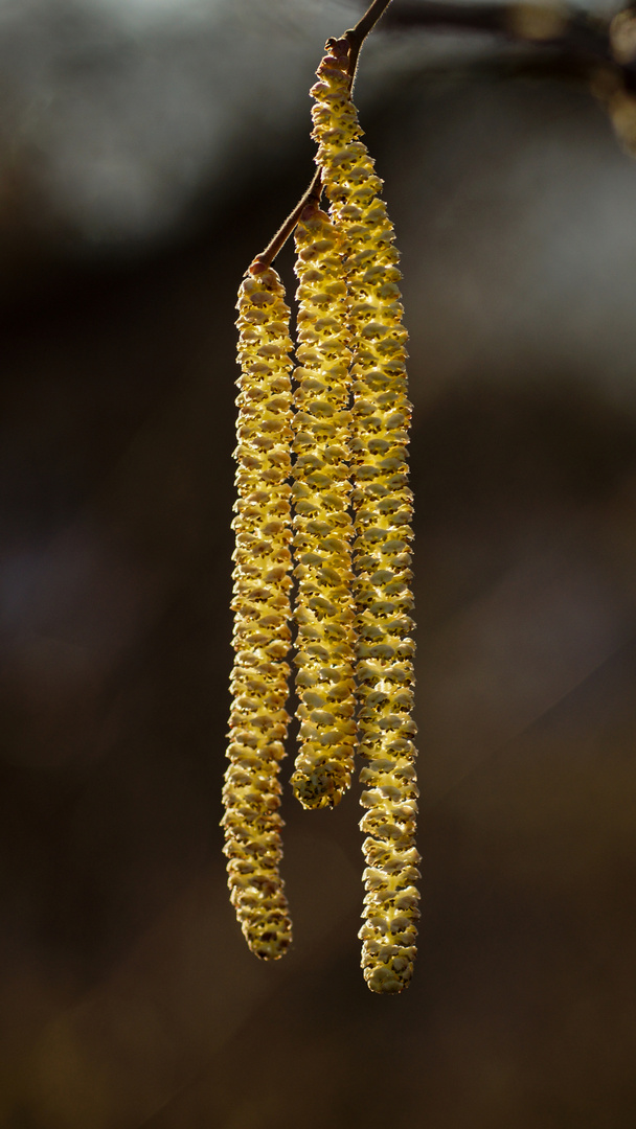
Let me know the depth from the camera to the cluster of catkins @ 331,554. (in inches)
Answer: around 3.2 in
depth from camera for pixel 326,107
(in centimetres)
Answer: around 7.9 cm
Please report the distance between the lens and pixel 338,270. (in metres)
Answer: around 0.082 m
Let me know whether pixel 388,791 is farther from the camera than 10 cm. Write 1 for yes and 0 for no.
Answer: 0
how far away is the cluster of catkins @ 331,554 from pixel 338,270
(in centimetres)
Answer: around 2.3 cm
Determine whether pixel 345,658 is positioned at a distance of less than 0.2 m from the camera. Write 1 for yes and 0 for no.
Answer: 1
